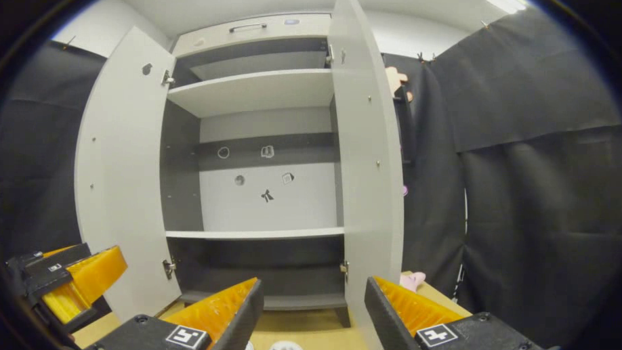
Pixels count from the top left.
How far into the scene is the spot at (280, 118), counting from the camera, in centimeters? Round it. Approximately 76 centimeters.
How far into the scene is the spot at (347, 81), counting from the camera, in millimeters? Approximately 369 millimeters.
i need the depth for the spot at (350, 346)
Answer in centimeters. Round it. Approximately 36 centimeters.
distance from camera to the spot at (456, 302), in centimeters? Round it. Approximately 88 centimeters.
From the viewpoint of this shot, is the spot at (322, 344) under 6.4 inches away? Nope.
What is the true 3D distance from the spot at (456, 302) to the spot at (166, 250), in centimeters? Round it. Approximately 150 centimeters.
